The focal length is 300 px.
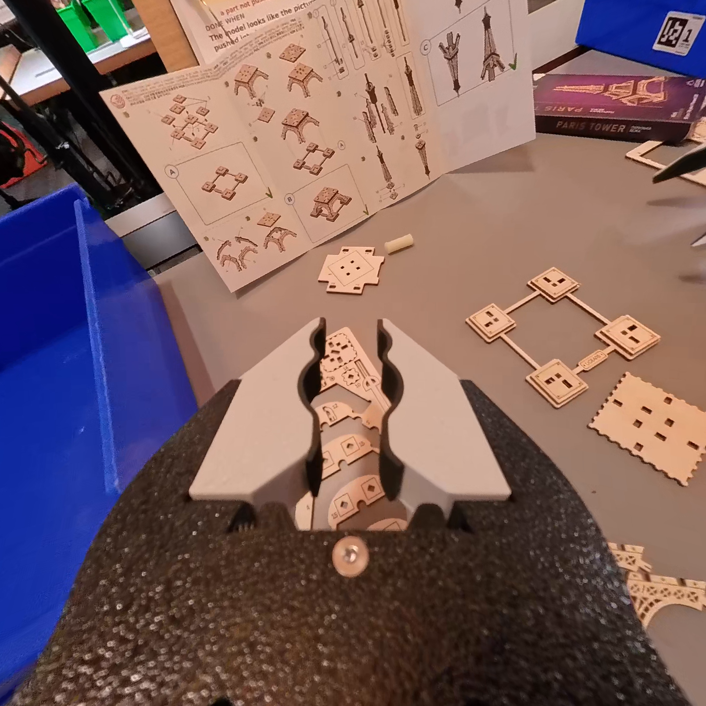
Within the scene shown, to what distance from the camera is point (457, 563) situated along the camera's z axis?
49 millimetres

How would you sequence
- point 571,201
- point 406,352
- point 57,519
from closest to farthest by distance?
point 406,352 < point 57,519 < point 571,201

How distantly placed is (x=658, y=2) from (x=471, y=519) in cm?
57.7

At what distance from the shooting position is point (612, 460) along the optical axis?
0.17 metres

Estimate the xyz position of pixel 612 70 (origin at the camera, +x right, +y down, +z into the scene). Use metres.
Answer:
(0.319, -0.347, 0.363)

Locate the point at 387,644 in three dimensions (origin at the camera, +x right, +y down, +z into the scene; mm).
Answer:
(5, 40, 41)

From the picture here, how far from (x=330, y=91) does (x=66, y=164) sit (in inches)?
59.67

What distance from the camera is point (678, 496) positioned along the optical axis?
0.498 feet

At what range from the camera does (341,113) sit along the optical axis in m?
0.27

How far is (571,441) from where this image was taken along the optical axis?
17.4cm

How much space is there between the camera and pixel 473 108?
280 mm

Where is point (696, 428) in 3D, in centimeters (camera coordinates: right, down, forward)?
(18.9, 4.1, 16.3)

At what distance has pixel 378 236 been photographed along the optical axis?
0.970 ft

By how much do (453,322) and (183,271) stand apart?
0.950 feet

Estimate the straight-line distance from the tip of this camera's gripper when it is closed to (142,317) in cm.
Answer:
17.2

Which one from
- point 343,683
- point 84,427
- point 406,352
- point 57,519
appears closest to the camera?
point 343,683

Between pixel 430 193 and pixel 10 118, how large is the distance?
10.733 ft

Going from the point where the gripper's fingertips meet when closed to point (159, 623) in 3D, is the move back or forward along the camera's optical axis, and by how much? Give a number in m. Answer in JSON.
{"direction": "back", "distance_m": 0.110}

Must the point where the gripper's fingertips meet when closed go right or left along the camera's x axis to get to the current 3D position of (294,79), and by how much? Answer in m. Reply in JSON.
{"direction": "left", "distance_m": 0.050}

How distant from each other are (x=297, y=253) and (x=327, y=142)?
10.3cm

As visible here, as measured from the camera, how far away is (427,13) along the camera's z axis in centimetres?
25.3

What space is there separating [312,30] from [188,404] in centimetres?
32.1

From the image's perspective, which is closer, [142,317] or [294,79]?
[142,317]

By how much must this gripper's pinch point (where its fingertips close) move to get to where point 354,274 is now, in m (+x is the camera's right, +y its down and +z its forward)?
(0.001, -0.058, 0.119)

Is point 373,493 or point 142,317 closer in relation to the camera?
point 373,493

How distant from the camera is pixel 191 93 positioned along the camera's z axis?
0.791 ft

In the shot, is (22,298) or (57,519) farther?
(22,298)
